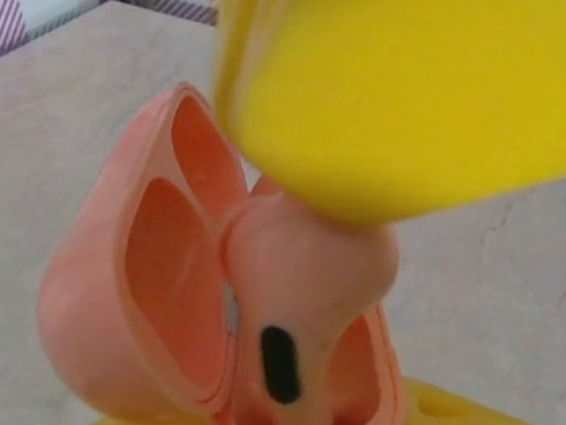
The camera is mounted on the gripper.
### Judging by depth only, is the surface at [503, 352] nearer to the viewer than the surface at [346, 169]?
no

### depth from camera for the surface at [101, 93]
620 mm

### How far off is the surface at [368, 339] from whoever took this picture?
72 mm

